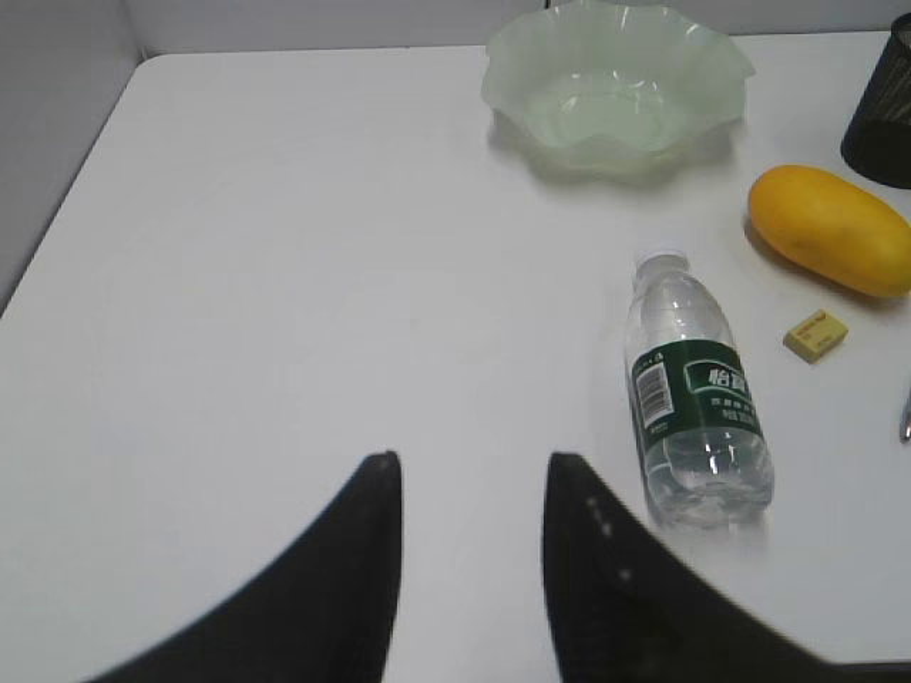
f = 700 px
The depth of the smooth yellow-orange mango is 452 mm.
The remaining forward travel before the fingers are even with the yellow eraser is 297 mm.
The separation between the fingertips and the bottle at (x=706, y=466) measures 250 mm.
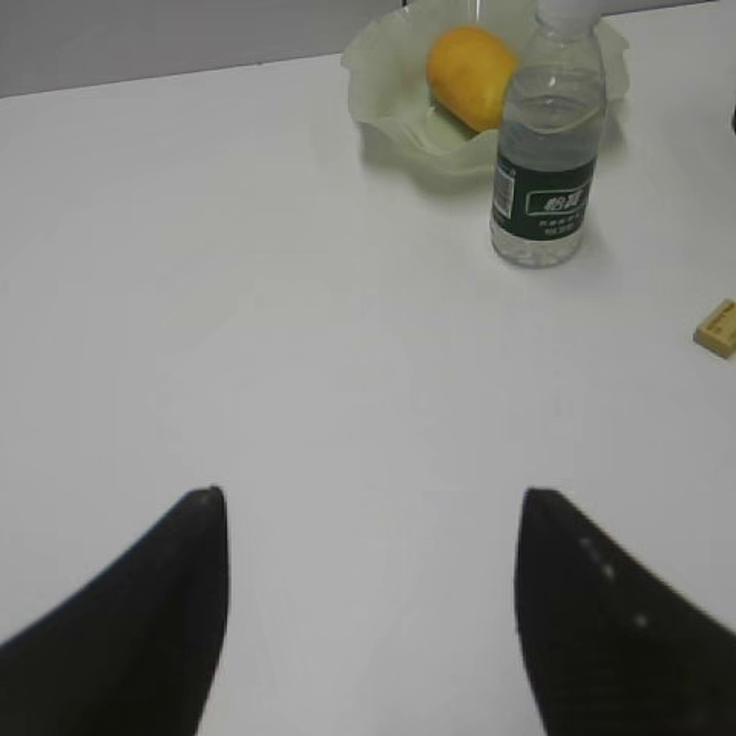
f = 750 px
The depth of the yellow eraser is 430 mm.
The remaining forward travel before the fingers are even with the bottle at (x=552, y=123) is 329 mm.
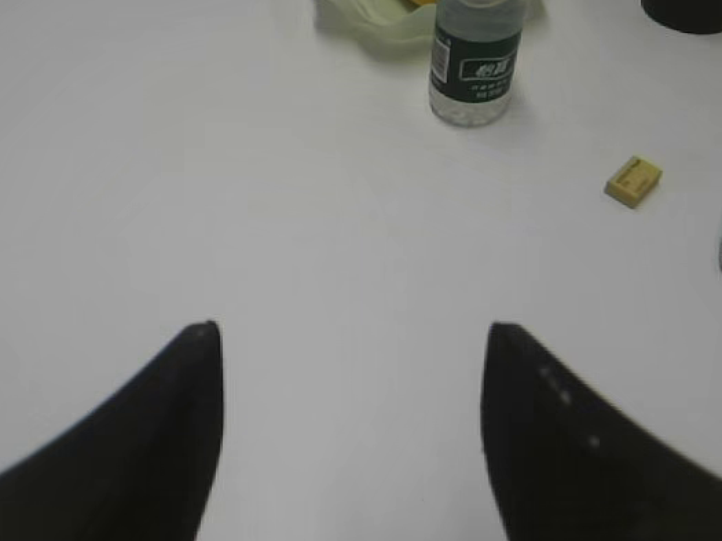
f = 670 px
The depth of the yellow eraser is 441 mm.
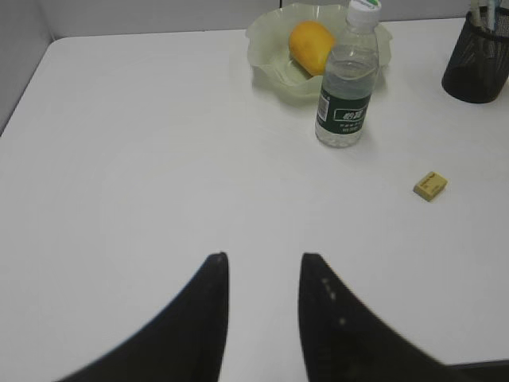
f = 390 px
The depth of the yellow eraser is 435 mm.
